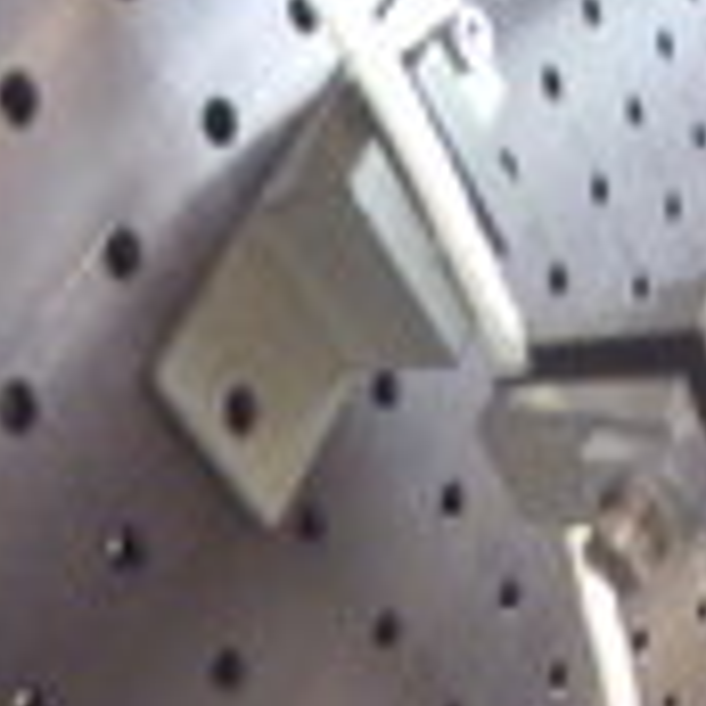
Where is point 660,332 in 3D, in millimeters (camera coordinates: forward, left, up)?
(117, -43, 2)

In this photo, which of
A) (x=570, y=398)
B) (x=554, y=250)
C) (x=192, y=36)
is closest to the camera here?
(x=570, y=398)

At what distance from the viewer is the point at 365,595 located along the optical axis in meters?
0.162

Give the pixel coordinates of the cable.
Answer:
(422,176)

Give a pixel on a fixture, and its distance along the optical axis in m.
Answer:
[291, 316], 0.148 m

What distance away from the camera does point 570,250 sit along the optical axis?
200 millimetres

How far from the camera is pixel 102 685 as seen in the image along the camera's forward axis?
0.130 metres

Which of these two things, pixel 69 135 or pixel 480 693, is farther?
pixel 480 693

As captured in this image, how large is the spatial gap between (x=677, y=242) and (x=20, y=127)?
17.8 centimetres

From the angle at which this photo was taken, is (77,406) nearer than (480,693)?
Yes

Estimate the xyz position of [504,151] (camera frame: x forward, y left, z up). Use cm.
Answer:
(18.8, -3.4, 3.4)

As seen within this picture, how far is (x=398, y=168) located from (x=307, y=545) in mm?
54

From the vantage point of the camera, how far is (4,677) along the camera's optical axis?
0.120 metres

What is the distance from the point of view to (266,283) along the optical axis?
0.145 metres

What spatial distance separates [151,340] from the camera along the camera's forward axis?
5.35 inches

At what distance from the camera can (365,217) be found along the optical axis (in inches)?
4.97

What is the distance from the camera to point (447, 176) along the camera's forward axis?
12.9 cm
